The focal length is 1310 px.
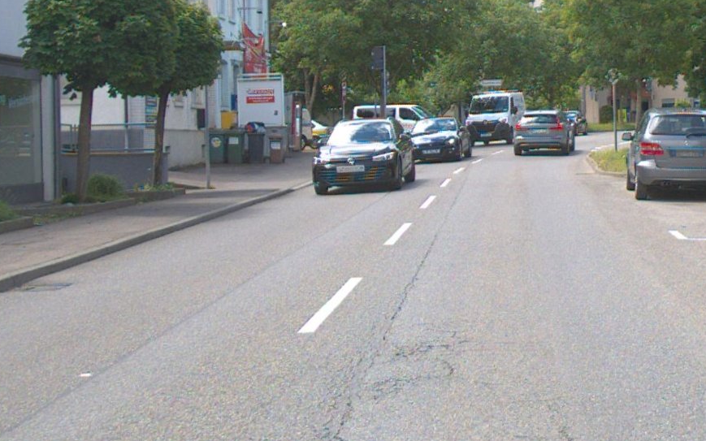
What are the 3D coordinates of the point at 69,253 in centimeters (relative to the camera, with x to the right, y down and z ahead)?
(-317, 34, 1549)

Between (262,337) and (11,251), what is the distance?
7497 mm

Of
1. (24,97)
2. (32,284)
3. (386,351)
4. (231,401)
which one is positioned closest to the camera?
(231,401)

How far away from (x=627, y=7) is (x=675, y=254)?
2055 cm

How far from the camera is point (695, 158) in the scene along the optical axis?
22.5 m

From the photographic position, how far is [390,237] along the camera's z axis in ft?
51.8

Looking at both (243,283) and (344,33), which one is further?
(344,33)

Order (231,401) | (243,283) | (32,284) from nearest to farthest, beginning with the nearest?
(231,401)
(243,283)
(32,284)

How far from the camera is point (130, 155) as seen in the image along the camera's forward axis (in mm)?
31141

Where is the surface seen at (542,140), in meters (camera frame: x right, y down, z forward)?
(6.20, -2.51, 42.90)

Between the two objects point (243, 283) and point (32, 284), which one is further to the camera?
point (32, 284)

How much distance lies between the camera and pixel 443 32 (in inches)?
2220

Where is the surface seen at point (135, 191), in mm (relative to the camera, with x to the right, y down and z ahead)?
(-4318, -581, 27167)

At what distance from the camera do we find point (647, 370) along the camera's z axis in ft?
24.9

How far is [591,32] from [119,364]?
26604 mm

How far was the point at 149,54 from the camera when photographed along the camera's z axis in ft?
75.5

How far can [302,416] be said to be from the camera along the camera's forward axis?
6797 millimetres

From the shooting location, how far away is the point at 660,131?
2256 centimetres

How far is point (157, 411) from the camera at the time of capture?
7002mm

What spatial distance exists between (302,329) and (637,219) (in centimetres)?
954

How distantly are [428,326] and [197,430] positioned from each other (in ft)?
9.75

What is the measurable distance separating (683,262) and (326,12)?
4506 cm
